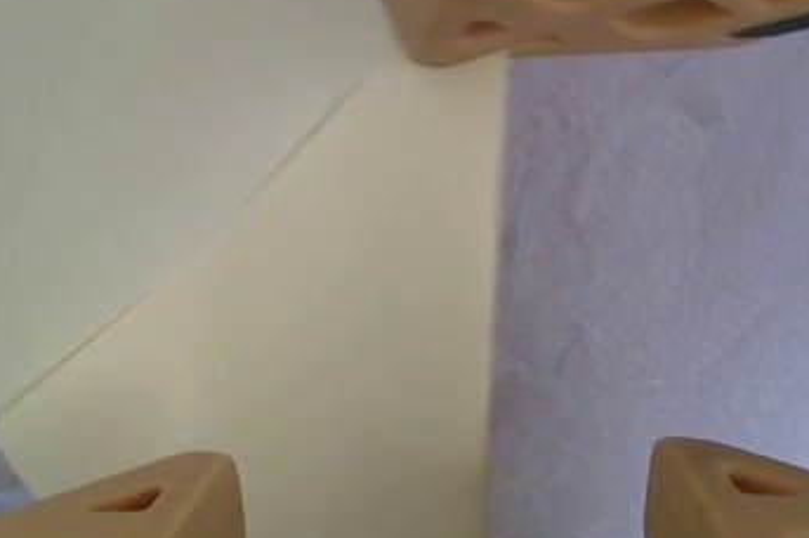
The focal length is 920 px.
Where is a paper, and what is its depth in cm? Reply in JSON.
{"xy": [321, 352], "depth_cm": 14.3}
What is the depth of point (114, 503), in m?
0.08
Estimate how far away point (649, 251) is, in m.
0.15
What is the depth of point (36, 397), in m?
0.14
